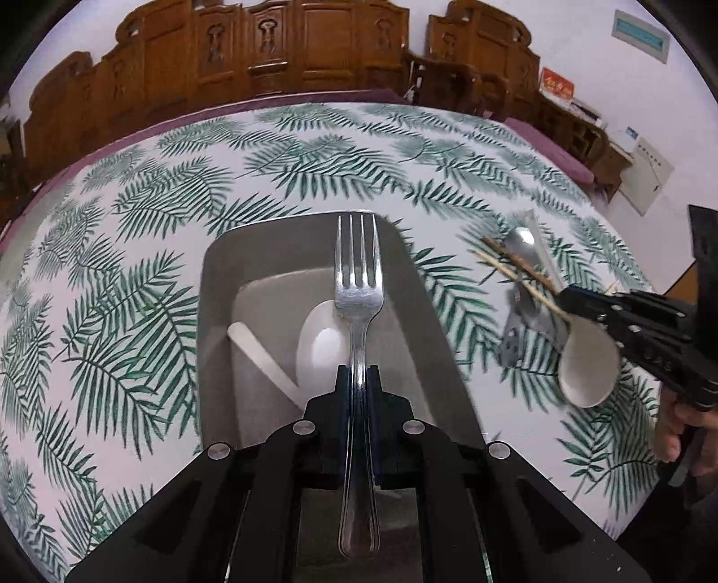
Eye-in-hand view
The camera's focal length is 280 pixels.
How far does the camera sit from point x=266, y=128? Roughly 37.8 cm from the viewpoint.
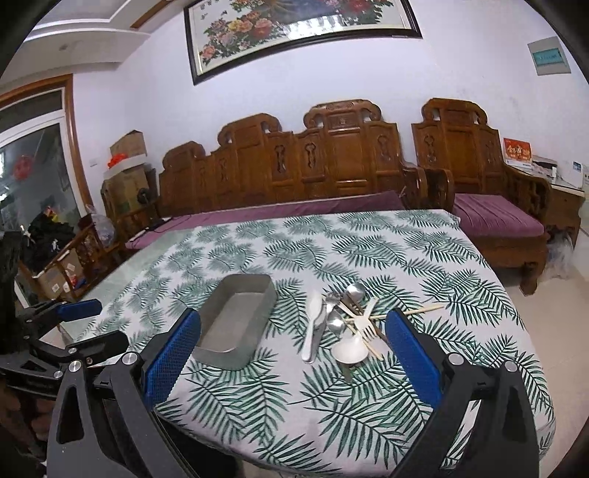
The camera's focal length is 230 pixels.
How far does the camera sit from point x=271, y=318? Roughly 42.9 cm from the viewpoint.
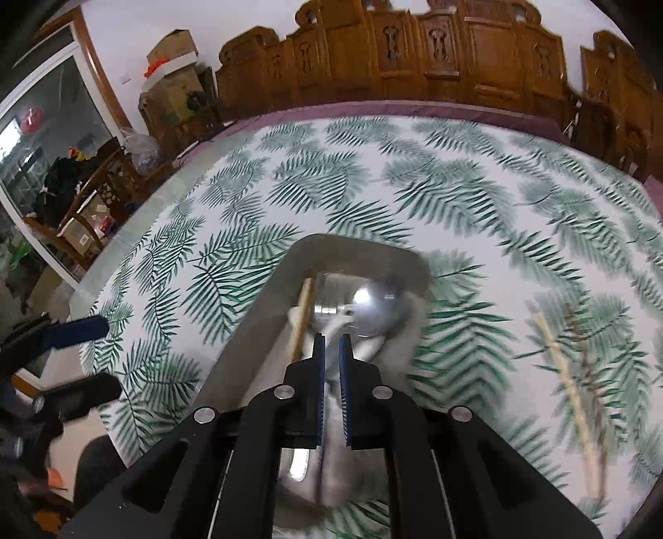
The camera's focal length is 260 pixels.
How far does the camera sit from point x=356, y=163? Roughly 39.5 cm from the viewpoint.
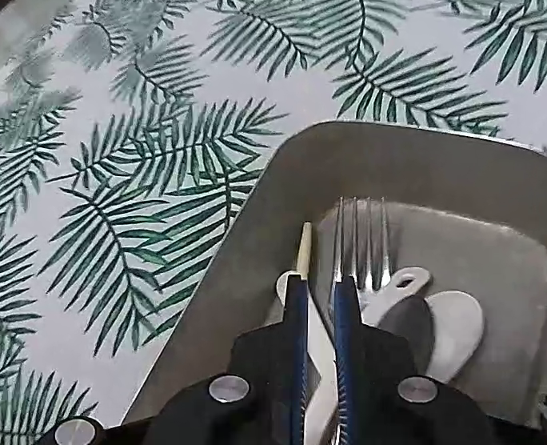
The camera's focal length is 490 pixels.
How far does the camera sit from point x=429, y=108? Roughly 26.4 cm from the viewpoint.
